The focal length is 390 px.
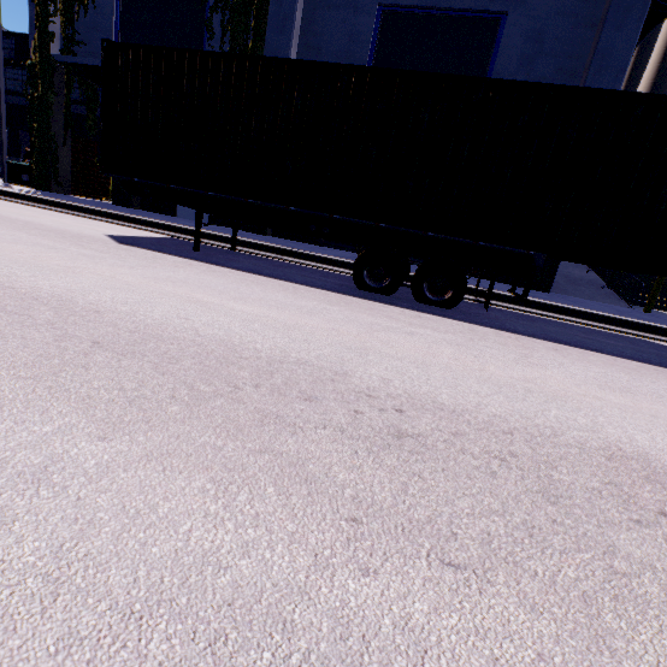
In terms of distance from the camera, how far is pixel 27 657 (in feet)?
2.54

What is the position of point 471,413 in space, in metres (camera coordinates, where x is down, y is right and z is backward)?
(0.52, 0.89, -2.49)

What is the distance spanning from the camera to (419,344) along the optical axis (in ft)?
13.0

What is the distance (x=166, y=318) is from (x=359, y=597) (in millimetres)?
2747

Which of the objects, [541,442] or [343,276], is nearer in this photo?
[541,442]

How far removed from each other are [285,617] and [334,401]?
135cm

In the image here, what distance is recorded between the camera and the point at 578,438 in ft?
7.97

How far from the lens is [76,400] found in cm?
175

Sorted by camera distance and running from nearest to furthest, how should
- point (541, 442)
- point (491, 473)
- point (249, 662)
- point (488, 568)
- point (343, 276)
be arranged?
1. point (249, 662)
2. point (488, 568)
3. point (491, 473)
4. point (541, 442)
5. point (343, 276)

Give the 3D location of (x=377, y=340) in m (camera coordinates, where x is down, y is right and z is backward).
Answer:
(0.07, 0.43, -3.84)

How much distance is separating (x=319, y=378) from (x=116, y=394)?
1.20 meters

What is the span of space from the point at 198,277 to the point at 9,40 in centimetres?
3968

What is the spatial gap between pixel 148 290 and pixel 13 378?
232 centimetres

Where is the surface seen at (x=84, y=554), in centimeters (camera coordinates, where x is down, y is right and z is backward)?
(60, -68, -102)

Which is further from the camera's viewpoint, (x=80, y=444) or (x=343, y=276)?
(x=343, y=276)

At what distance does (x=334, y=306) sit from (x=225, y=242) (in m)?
6.30

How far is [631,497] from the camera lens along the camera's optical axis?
1.86 metres

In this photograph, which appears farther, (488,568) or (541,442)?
(541,442)

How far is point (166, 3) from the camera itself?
46.8ft

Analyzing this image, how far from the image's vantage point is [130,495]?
1.26m

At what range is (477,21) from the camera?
12.2 m

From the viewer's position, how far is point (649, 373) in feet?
15.6

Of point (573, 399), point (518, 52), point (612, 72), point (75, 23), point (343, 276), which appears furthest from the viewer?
point (75, 23)
